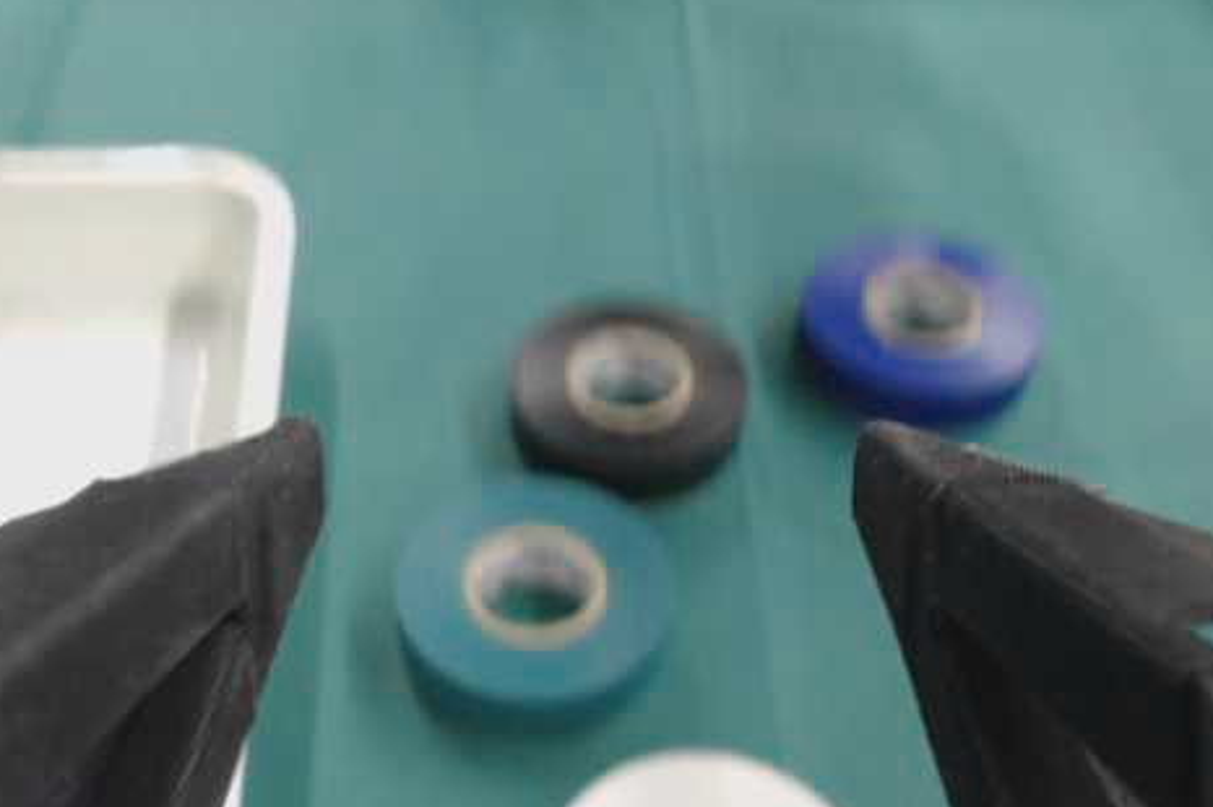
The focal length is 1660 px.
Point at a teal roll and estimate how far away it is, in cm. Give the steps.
Pixel: (532, 584)
Edge pixels: (396, 600), (672, 600)
Span in pixels = 672 − 396 = 276 px
Actual span ≈ 7.2 cm
Depth = focal length × actual span ÷ span in pixels = 1660 × 7.2 ÷ 276 = 43.3 cm
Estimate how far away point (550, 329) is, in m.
0.506
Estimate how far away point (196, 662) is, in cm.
14.2
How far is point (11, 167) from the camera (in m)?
0.501
